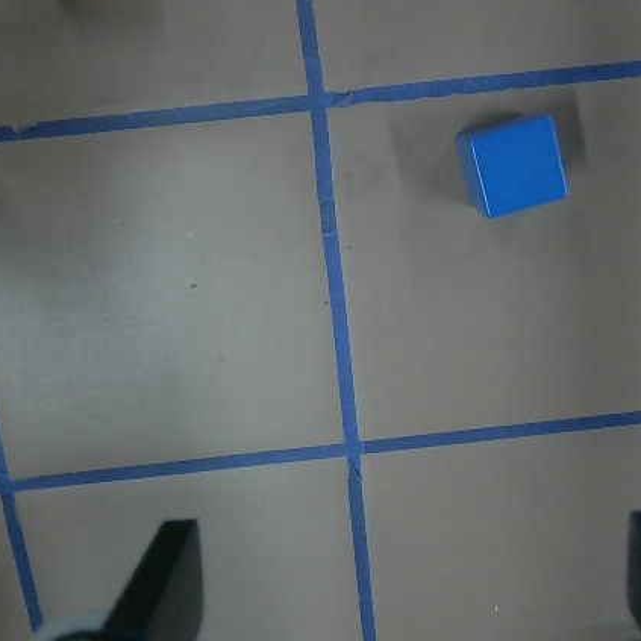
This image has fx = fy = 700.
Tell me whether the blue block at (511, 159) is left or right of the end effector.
Right
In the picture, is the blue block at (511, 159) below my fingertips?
No
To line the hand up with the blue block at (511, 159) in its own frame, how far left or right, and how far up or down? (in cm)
7.5 centimetres right, 9.7 centimetres up
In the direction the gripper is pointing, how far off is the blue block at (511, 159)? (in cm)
~25.6 centimetres
